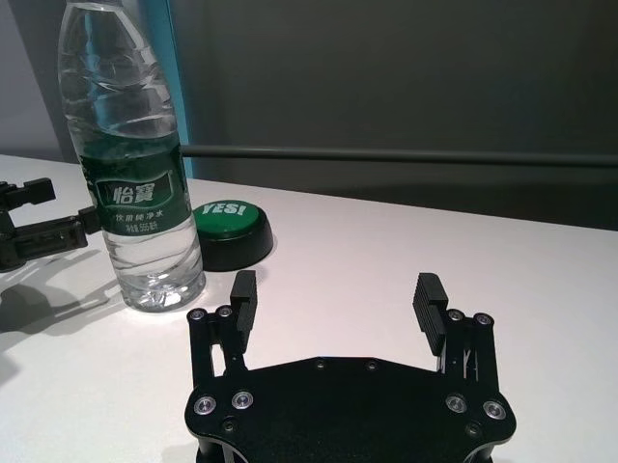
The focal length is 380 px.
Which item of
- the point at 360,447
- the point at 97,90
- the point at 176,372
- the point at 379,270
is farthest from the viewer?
the point at 379,270

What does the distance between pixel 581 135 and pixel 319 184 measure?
0.586 m

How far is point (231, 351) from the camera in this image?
0.438 ft

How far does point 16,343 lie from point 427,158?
2.150ft

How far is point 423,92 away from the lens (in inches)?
32.52

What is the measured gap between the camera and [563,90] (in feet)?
2.498

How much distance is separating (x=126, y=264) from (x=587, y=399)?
303 millimetres

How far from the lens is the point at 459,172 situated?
0.890m

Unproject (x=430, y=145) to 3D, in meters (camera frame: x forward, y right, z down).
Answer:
(0.883, 0.276, -0.211)

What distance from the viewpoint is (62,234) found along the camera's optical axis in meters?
0.251

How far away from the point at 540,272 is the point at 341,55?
65.8cm

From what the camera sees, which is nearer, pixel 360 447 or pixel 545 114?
pixel 360 447

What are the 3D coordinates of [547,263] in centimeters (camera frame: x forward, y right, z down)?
(34.0, 21.3, 2.5)

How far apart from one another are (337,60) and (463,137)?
12.97 inches

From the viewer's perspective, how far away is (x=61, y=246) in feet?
0.833

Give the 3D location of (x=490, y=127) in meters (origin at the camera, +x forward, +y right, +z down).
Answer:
(0.833, 0.393, -0.238)

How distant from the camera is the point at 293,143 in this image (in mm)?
938

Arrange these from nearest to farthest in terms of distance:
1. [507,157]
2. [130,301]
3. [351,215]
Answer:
[130,301] → [351,215] → [507,157]

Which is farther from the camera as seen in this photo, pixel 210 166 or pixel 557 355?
pixel 210 166

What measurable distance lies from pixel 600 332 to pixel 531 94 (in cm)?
67.5

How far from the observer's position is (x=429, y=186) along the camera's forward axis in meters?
0.926

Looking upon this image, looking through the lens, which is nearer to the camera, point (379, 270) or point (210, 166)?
point (379, 270)

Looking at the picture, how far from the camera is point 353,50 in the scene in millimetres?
807
